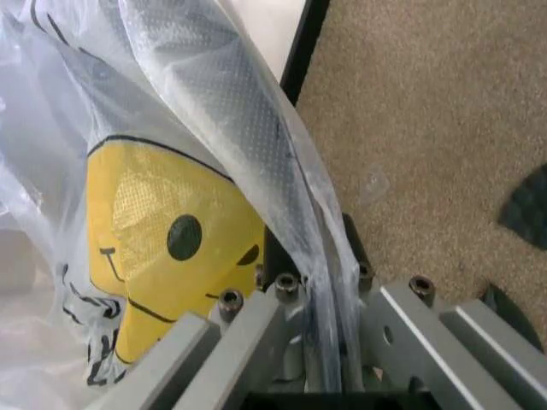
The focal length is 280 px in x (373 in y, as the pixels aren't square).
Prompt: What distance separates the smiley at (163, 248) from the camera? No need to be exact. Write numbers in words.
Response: one hundred twenty-two millimetres

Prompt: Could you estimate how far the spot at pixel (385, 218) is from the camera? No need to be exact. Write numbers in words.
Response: four hundred twenty-three millimetres

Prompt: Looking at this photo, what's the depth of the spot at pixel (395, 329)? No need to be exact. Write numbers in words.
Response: seventy-six millimetres

